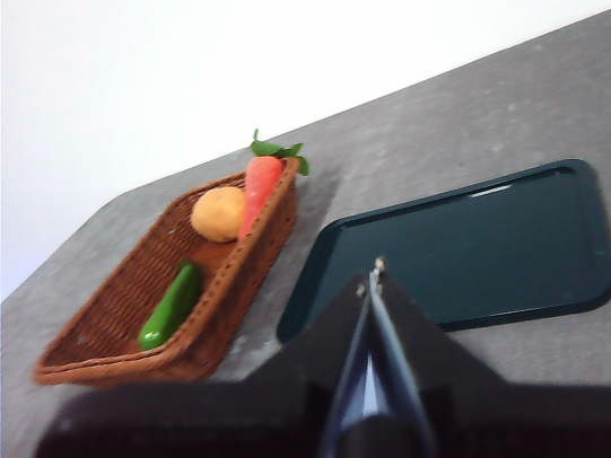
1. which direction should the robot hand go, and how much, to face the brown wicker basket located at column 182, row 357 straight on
5.5 inches left, then 7.3 inches down.
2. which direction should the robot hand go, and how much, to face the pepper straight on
7.1 inches left, then 8.1 inches down.
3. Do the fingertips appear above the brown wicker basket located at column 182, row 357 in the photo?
Yes.
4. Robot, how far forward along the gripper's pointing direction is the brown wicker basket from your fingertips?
7.7 inches.
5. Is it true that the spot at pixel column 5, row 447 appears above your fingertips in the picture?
No.
